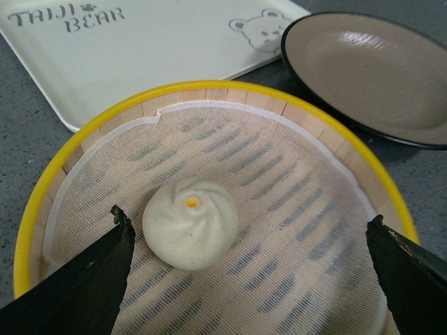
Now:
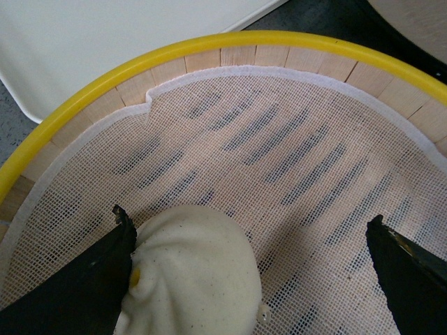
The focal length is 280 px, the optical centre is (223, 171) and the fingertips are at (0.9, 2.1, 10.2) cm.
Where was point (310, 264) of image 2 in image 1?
[257, 221]
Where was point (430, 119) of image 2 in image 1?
[329, 138]
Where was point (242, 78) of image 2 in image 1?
[218, 109]
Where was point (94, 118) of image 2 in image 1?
[124, 120]
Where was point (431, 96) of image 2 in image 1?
[327, 124]
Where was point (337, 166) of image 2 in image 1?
[277, 166]
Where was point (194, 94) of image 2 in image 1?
[187, 116]
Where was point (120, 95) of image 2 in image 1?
[142, 109]
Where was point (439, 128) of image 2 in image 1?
[334, 143]
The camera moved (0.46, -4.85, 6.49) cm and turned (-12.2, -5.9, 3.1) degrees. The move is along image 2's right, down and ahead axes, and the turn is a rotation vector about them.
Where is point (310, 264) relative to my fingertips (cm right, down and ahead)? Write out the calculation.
In image 1: (257, 221)
Lens distortion: small
Without the rotation = (257, 221) rotated by (12.2, 5.9, -3.1) degrees = (287, 158)
Parallax in y = 158 - 264 = -106 px
Pixels from centre = 158 - 171 = -13 px
Depth = (focal length · move down - pixels from centre · move ahead) / parallax = (280 · (-4.85) - (-13) · 6.49) / (-106) = (-1358 - (-84.37)) / (-106) = -1273.63 / (-106) = 12.0 cm
Right of the camera = (x - centre x) · depth / focal length = (310 - 223) · 12.0 / 280 = 3.7 cm
Down from the camera = (y - centre y) · depth / focal length = (264 - 171) · 12.0 / 280 = 4.0 cm
Offset = (right, down, depth) - fingertips = (3.7, 4.0, 12.0) - (0.9, 2.1, 10.2) = (2.8, 1.9, 1.8) cm
Between the fingers? no
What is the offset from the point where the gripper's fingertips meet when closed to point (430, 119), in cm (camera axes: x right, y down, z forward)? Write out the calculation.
In image 1: (329, 138)
Lens distortion: small
Without the rotation = (329, 138) rotated by (12.2, 5.9, -3.1) degrees = (366, 65)
Parallax in x = 366 - 430 = -64 px
Pixels from centre = 366 - 223 = 143 px
Depth = (focal length · move right - pixels from centre · move ahead) / parallax = (280 · 0.46 - 143 · 6.49) / (-64) = (128.8 - 928.07) / (-64) = -799.27 / (-64) = 12.5 cm
Right of the camera ≈ 9.4 cm
Down from the camera ≈ -2.3 cm
Offset = (right, down, depth) - fingertips = (9.4, -2.3, 12.5) - (0.9, 2.1, 10.2) = (8.5, -4.4, 2.3) cm
Between the fingers? no
